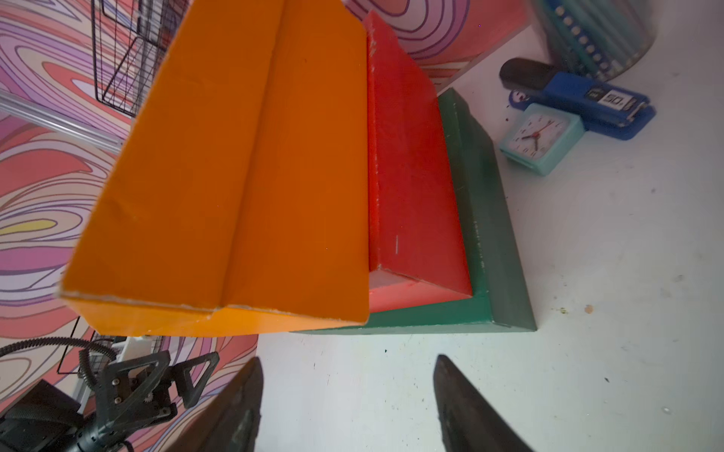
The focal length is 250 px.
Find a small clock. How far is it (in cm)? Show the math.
Position in the image: (546, 130)
Opposite edges: (520, 119), (566, 153)
Size in the image = sqrt((566 - 520)^2 + (153 - 119)^2) = 57 px
Physical size ≈ 6.4 cm
Depth = focal length * physical size / size in the image = 250 * 6.4 / 57 = 28.1 cm
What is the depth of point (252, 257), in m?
0.104
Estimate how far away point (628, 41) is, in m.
0.253
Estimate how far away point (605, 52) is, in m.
0.260
